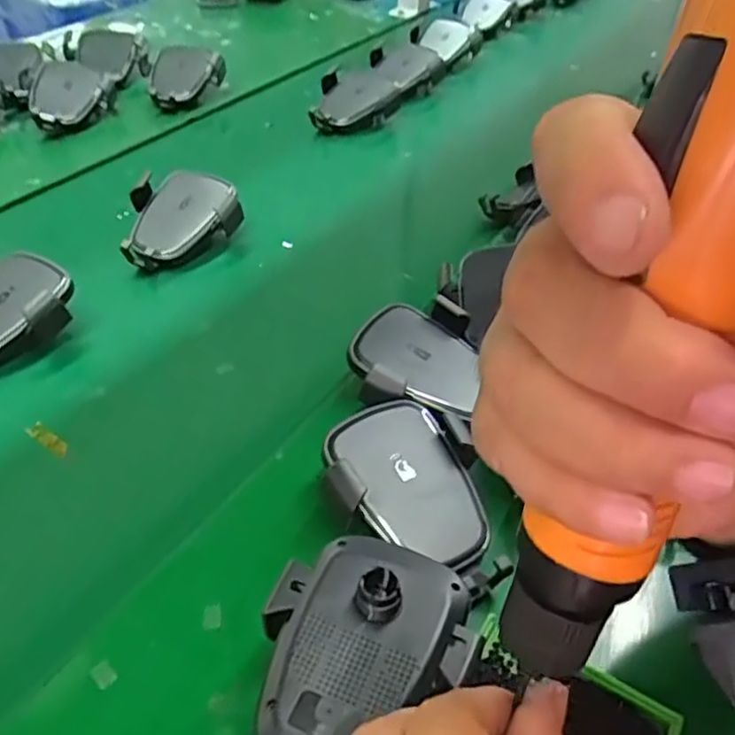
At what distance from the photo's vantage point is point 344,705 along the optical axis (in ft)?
0.84

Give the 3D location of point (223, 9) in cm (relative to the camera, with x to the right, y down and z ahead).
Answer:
(-21.0, -52.3, 100.6)

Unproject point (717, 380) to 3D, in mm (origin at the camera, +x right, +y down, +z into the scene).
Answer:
(67, 2, 131)

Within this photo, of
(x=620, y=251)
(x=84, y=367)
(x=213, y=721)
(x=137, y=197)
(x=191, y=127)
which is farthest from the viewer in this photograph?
(x=191, y=127)

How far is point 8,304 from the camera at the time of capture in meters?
0.49

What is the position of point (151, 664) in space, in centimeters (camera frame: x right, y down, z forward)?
(-10.3, 14.3, 33.1)

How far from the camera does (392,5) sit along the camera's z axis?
1038mm

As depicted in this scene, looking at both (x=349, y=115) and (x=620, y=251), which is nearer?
(x=620, y=251)

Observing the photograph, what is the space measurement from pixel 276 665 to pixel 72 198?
53.6 centimetres

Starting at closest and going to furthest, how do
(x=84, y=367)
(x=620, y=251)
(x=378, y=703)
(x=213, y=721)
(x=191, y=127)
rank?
1. (x=620, y=251)
2. (x=378, y=703)
3. (x=213, y=721)
4. (x=84, y=367)
5. (x=191, y=127)

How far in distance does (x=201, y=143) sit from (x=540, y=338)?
2.367 feet

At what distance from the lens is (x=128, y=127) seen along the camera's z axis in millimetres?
770

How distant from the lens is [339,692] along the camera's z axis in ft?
0.85

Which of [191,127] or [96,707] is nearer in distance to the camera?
[96,707]

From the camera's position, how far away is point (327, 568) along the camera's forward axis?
30.3cm

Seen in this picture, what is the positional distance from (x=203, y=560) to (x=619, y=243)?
31.4cm

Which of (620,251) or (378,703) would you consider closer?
(620,251)

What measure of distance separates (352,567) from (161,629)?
114 mm

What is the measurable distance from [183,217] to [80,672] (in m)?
0.37

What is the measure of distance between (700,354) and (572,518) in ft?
0.15

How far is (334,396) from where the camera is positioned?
0.44 meters

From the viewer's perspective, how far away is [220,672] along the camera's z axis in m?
0.33

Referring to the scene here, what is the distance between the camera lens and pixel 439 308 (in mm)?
466
